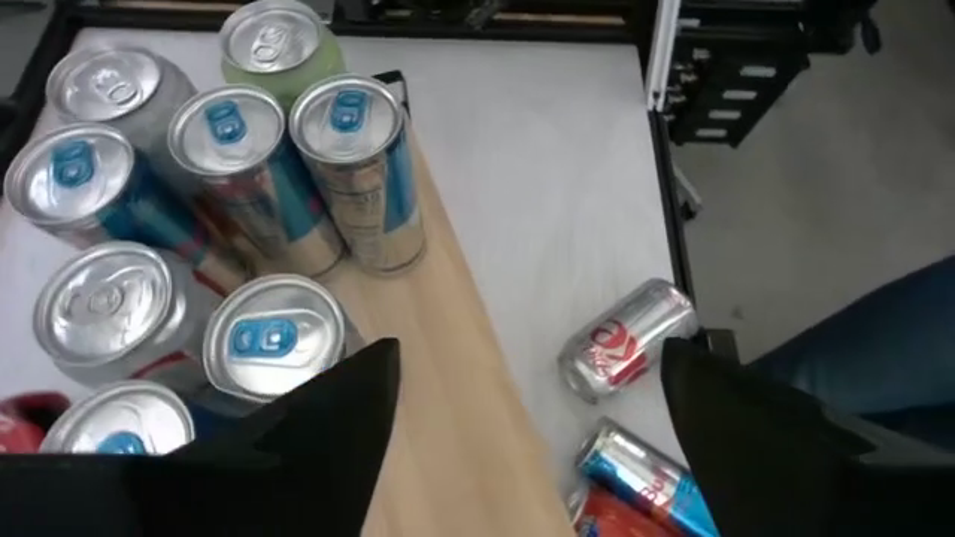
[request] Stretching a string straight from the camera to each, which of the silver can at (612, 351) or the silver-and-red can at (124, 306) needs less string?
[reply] the silver-and-red can
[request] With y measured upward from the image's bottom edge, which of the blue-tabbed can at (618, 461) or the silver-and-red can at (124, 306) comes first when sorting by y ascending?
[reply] the blue-tabbed can
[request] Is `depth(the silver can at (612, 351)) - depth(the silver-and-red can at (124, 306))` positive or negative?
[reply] positive
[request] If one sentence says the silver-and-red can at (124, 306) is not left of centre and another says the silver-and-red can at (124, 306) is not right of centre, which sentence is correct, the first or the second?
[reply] the second
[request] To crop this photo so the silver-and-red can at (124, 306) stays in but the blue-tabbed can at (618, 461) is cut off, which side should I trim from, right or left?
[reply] right
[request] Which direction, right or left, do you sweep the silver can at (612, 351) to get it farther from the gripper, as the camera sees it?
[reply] right
